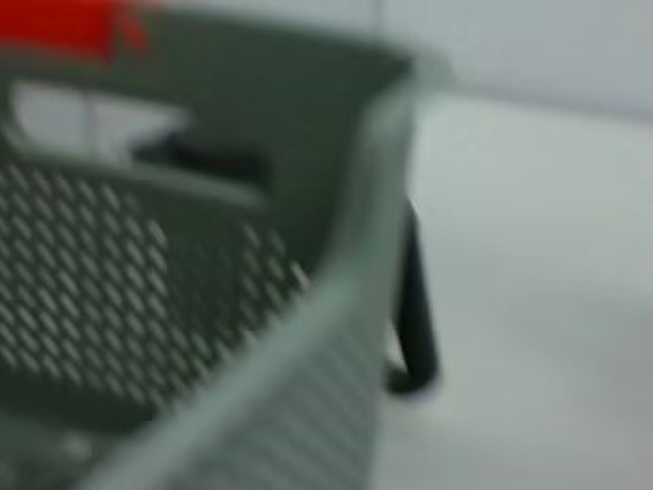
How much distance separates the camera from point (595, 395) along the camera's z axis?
0.514 meters

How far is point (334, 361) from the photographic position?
0.287 meters

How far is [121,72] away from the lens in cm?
38.9

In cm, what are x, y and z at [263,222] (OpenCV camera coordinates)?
(-2.1, -0.8, 38.3)

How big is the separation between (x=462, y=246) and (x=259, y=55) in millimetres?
313

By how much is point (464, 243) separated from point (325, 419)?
377mm

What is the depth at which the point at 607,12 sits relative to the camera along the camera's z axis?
0.849 m

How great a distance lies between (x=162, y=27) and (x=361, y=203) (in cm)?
13.9

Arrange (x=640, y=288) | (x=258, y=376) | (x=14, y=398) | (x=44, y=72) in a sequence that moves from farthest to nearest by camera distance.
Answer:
(x=640, y=288)
(x=14, y=398)
(x=44, y=72)
(x=258, y=376)

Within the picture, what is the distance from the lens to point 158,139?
46.4cm

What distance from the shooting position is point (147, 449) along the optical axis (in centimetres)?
20.4

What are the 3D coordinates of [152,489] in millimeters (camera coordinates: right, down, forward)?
(-30, 42, 195)

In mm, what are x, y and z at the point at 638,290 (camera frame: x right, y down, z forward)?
(162, 24, 607)

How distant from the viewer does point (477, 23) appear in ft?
2.924

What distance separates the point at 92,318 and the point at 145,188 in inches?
2.46

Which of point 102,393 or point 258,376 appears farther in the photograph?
point 102,393

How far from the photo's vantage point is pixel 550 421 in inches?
19.43

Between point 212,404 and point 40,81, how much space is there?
8.65 inches

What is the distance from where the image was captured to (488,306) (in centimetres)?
58.6

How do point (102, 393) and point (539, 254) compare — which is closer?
point (102, 393)

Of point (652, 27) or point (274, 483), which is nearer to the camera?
point (274, 483)

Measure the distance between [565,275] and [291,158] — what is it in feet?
0.961

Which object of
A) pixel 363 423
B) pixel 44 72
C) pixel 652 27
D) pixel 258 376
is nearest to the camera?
pixel 258 376
